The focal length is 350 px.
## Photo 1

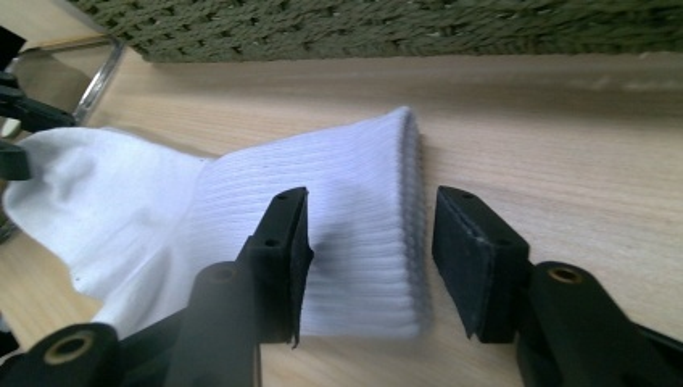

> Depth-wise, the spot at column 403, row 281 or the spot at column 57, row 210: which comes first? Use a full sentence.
Of the two, the spot at column 403, row 281 and the spot at column 57, row 210, the one nearest the camera is the spot at column 403, row 281.
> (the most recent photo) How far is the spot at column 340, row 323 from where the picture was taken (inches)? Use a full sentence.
The spot at column 340, row 323 is at a depth of 4.0 in.
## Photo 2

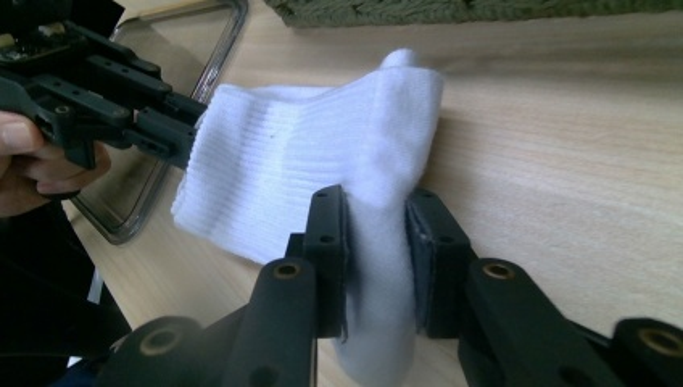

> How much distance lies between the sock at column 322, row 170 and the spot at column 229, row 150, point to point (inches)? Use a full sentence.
In the real scene, the sock at column 322, row 170 and the spot at column 229, row 150 are separated by 2.5 in, point to point.
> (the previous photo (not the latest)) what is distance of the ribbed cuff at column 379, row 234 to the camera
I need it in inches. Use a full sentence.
The ribbed cuff at column 379, row 234 has a depth from the camera of 4.0 in.
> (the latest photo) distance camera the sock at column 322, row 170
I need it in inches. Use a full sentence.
The z-distance from the camera to the sock at column 322, row 170 is 4.5 in.
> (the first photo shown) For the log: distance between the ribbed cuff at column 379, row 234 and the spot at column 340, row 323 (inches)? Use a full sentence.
Between the ribbed cuff at column 379, row 234 and the spot at column 340, row 323, the distance is 1.1 in.
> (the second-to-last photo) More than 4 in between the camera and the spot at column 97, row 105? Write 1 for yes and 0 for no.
1
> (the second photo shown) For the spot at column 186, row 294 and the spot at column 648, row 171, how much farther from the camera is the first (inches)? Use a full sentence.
The difference in camera distance, the spot at column 186, row 294 minus the spot at column 648, row 171, is 3.7 in.
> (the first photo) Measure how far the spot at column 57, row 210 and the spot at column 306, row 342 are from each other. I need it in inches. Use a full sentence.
The distance separating the spot at column 57, row 210 and the spot at column 306, row 342 is roughly 7.6 in.
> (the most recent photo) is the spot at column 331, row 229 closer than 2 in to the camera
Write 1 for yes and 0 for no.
0
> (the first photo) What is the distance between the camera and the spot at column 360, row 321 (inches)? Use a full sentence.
The camera is separated from the spot at column 360, row 321 by 3.9 in.
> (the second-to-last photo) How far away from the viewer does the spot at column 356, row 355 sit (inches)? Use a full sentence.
Measured from the camera, the spot at column 356, row 355 is 4.3 in away.
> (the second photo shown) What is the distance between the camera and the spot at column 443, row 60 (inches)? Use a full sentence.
In camera coordinates, the spot at column 443, row 60 has a depth of 5.4 in.
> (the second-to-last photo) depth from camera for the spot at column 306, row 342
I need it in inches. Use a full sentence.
From the lens, the spot at column 306, row 342 is about 4.4 in away.
